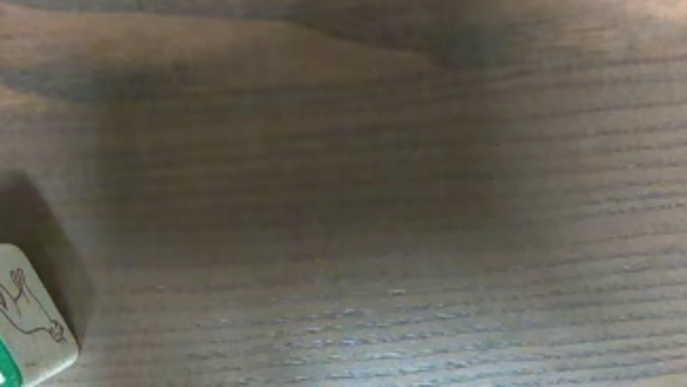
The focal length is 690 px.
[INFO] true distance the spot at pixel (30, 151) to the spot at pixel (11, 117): 8 millimetres
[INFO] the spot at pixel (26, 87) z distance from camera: 155 millimetres
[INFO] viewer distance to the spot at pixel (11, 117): 154 millimetres
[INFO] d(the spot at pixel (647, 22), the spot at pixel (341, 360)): 107 millimetres
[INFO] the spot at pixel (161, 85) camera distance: 156 millimetres
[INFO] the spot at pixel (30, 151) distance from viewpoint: 154 millimetres
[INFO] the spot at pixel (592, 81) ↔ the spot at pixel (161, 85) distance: 99 millimetres
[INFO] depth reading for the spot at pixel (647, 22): 161 millimetres
